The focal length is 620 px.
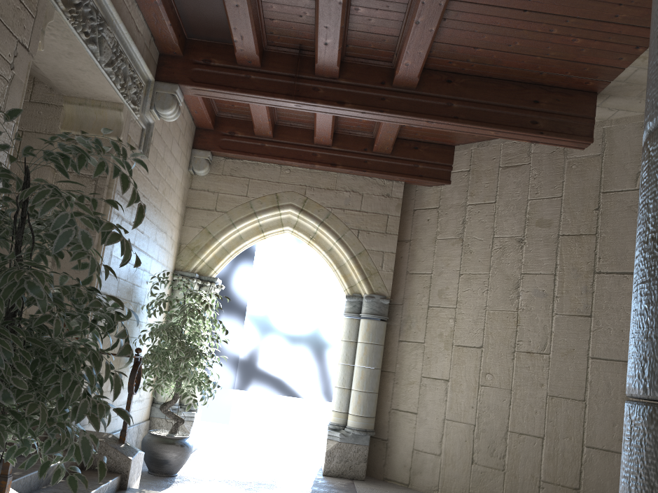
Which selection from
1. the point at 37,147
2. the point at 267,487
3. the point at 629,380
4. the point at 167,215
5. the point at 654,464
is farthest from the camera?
the point at 167,215

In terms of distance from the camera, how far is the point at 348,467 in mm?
5730

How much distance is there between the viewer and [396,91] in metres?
4.72

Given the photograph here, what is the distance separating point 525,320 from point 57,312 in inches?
174

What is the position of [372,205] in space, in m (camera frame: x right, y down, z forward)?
(0.43, -0.40, 6.23)

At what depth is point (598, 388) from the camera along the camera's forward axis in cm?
474

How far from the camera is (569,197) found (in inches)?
208

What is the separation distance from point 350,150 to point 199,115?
148cm

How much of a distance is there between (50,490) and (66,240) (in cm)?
222

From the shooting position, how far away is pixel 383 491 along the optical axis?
5.36 metres

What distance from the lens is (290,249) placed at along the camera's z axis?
802 cm

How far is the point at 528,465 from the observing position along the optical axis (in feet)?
16.3

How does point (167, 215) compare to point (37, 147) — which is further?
point (167, 215)

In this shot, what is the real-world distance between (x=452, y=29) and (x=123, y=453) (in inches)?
136

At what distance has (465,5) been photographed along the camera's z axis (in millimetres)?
3916

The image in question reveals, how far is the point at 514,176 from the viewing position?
568cm

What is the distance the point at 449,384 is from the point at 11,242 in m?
4.65

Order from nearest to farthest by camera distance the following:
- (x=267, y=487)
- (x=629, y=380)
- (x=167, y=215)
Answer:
(x=629, y=380), (x=267, y=487), (x=167, y=215)

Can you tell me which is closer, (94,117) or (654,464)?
(654,464)

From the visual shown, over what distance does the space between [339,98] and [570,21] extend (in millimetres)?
1650

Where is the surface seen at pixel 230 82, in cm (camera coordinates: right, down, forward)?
(-73, -122, 470)

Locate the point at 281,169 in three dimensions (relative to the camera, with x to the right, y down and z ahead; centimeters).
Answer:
(-48, -77, 627)
